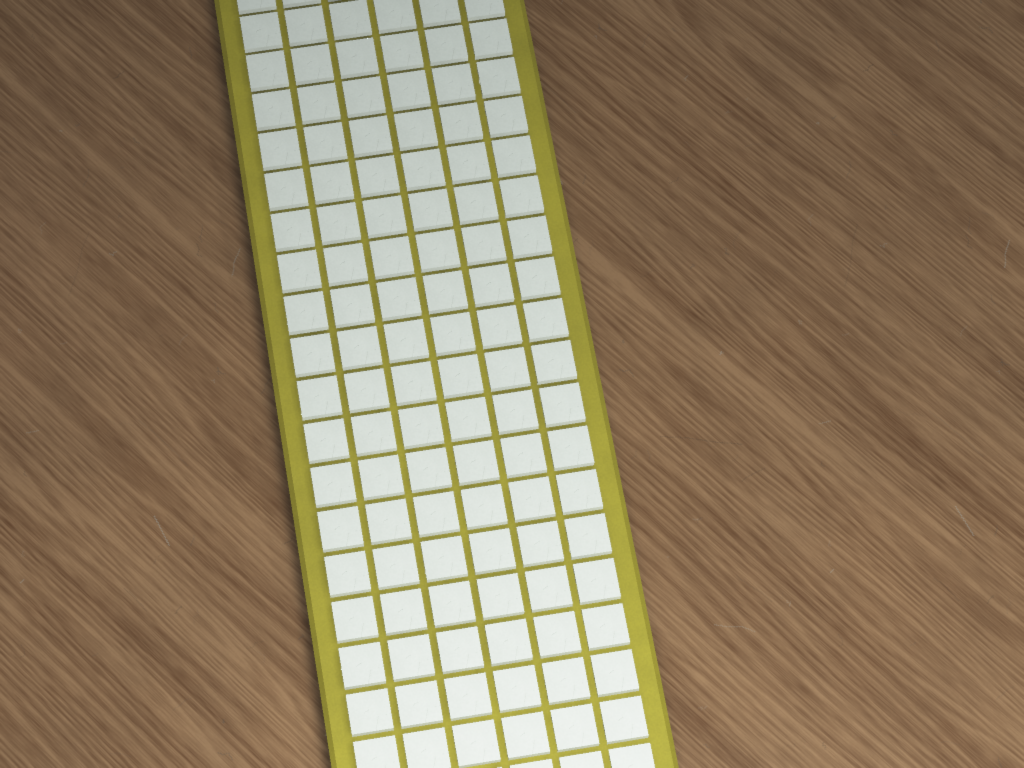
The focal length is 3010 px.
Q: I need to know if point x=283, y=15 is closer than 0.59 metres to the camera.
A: Nope.
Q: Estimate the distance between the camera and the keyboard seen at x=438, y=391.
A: Around 1.20 metres.
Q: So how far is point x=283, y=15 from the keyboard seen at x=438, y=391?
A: Around 0.19 metres.
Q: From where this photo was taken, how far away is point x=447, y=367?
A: Around 1.20 metres.
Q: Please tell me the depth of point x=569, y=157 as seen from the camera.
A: Around 1.26 metres.
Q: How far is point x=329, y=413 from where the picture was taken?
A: Around 1.20 metres.
